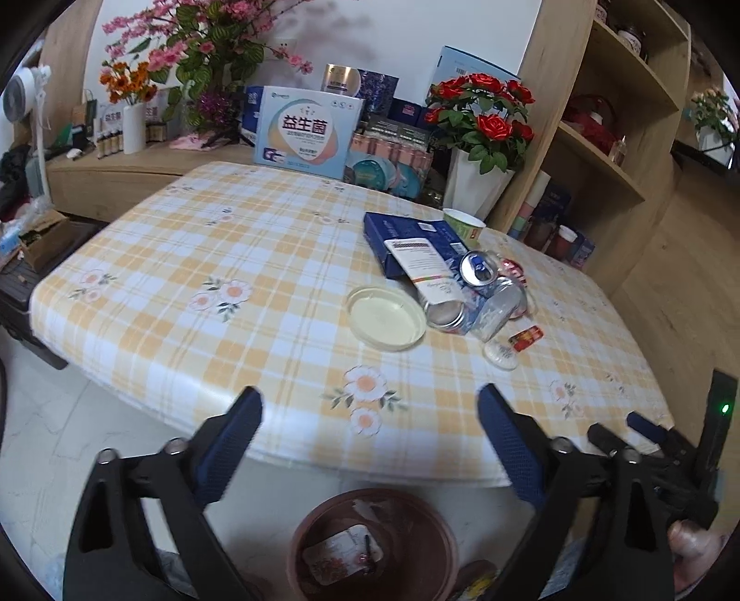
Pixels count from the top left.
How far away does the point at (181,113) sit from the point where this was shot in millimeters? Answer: 723 millimeters
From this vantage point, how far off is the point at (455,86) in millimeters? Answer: 512 millimeters
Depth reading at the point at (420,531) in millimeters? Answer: 389 millimeters
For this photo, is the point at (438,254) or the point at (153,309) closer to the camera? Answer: the point at (153,309)
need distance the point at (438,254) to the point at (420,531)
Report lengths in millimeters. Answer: 479 millimeters
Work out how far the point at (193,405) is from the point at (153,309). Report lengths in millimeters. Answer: 120 millimeters
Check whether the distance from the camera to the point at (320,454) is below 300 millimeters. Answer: yes
